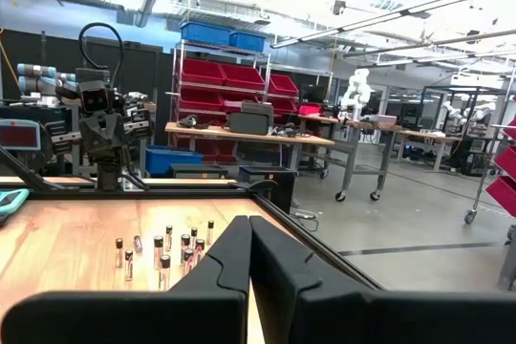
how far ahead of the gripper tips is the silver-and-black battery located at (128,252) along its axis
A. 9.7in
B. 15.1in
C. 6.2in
A
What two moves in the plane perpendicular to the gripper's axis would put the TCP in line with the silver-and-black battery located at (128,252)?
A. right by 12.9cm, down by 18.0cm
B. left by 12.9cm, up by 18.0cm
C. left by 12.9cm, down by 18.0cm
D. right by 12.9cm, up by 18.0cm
C
